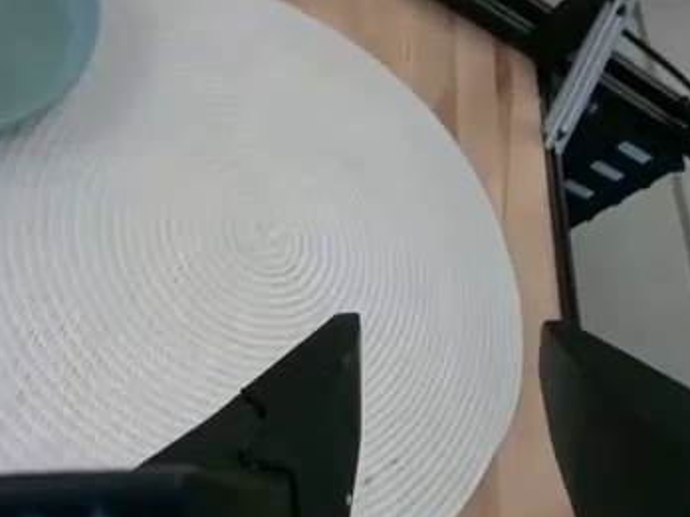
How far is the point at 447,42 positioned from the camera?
53.1 cm

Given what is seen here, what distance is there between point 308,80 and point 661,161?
467 mm

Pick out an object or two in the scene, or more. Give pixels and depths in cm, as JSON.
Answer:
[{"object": "big white mat", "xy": [159, 268], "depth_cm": 32.1}]

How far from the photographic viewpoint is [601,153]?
0.69 metres

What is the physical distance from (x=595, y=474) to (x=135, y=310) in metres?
0.26

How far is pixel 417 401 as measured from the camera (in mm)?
365

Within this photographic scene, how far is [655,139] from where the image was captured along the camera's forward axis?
66.8 centimetres

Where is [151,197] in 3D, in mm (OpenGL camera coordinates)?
(-97, 31, -334)

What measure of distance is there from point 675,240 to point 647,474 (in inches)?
101.46

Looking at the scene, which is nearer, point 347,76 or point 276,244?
point 276,244

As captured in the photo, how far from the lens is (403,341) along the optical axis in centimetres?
37.7

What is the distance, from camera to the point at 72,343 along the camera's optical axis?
28.7 centimetres

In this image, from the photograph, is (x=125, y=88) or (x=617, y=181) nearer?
(x=125, y=88)

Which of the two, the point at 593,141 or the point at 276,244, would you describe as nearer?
the point at 276,244

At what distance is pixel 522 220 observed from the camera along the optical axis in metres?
0.49

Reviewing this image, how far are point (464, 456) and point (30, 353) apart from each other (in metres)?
0.23

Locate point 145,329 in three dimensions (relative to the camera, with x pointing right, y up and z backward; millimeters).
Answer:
(-91, -33, -305)

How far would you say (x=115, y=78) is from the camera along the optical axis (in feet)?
1.15
